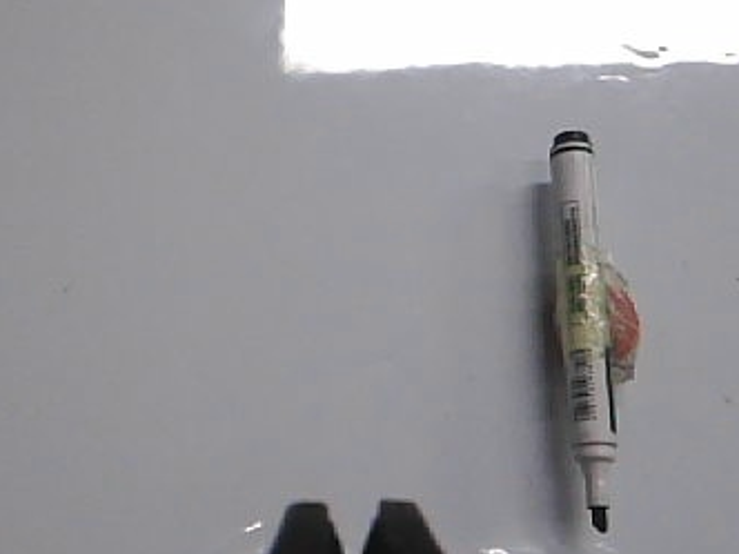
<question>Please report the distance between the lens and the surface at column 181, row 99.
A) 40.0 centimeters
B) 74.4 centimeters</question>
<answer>A</answer>
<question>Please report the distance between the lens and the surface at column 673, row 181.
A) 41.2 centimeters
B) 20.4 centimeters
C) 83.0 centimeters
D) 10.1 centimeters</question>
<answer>A</answer>
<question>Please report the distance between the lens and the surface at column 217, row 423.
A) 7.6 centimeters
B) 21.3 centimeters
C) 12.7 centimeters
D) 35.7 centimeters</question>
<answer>D</answer>
